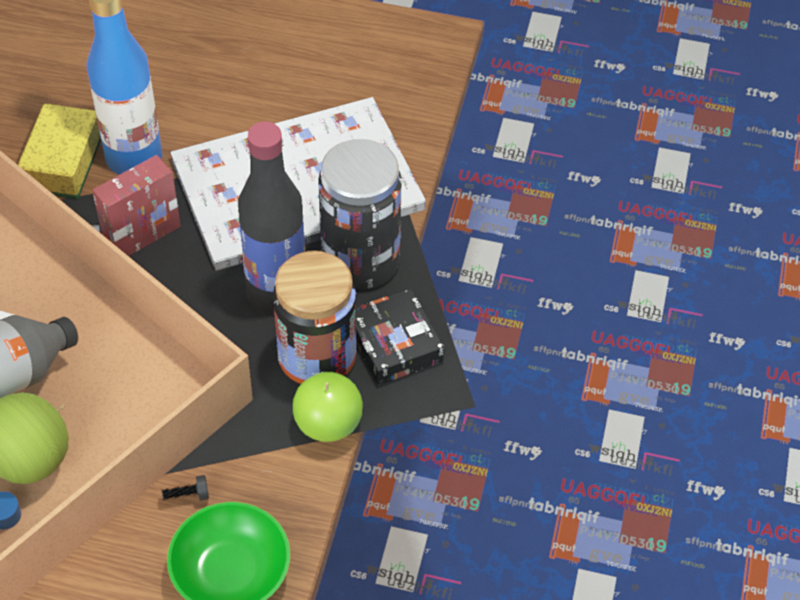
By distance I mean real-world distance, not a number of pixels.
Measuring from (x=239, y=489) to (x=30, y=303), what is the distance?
0.297m

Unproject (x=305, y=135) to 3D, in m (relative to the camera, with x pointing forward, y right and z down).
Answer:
(1.639, -0.100, -0.175)

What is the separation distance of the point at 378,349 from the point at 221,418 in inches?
6.36

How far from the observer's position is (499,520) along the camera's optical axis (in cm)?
211.6

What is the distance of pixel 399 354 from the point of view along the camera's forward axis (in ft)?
4.799

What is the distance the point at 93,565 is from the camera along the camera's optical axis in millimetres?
1358

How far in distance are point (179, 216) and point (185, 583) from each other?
420mm

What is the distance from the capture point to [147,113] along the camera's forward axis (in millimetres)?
1561

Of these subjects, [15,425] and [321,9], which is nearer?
[15,425]

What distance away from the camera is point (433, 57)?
1731mm

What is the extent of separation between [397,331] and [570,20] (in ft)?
4.439

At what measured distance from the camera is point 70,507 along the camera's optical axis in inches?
51.73

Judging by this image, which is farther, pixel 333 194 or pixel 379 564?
pixel 379 564

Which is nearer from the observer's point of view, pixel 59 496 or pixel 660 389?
pixel 59 496

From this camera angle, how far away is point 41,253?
1554 millimetres

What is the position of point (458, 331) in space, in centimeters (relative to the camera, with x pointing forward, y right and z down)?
(230.0, 8.7, 4.7)

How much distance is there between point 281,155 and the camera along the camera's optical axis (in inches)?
53.75
